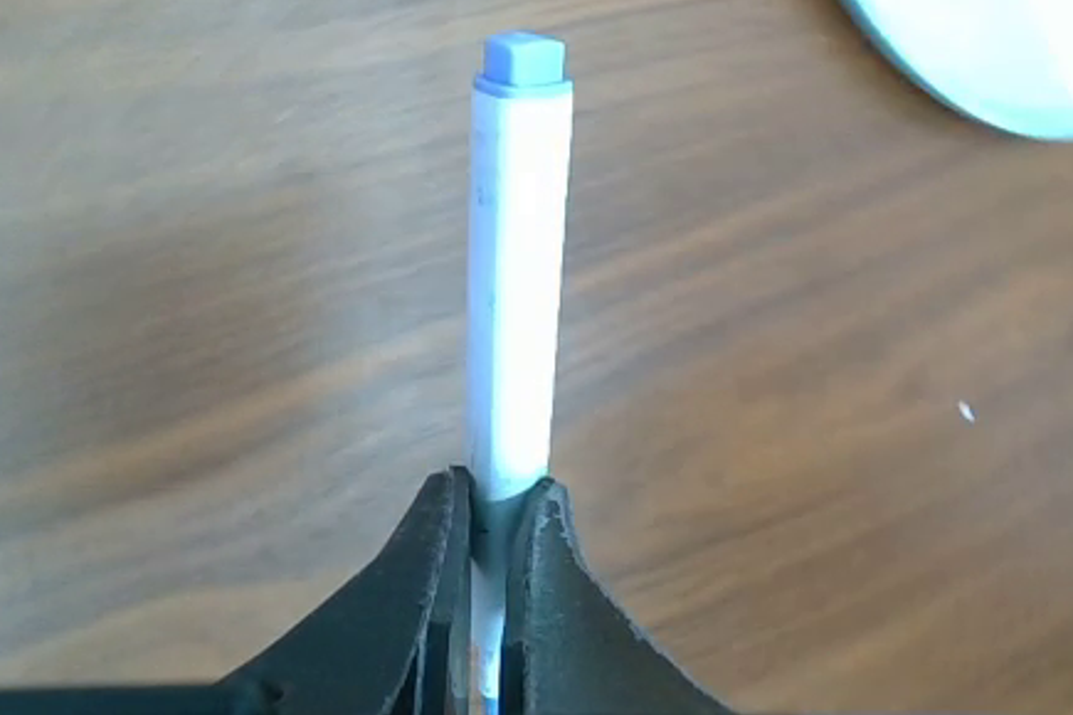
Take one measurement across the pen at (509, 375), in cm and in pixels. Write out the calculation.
Real size: about 1.2 cm
Opposite edges: (467, 374), (553, 377)
Size in the image = sqrt((553 - 467)^2 + (377 - 374)^2) = 86 px
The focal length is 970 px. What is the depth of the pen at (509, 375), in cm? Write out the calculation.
Distance from the camera = focal length * real size / size in the image = 970 * 1.2 / 86 = 13.5 cm
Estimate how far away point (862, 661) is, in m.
0.312
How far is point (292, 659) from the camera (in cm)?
7.9
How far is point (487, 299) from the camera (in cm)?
12.9
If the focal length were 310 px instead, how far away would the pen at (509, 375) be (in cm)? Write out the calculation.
Distance from the camera = focal length * real size / size in the image = 310 * 1.2 / 86 = 4.3 cm
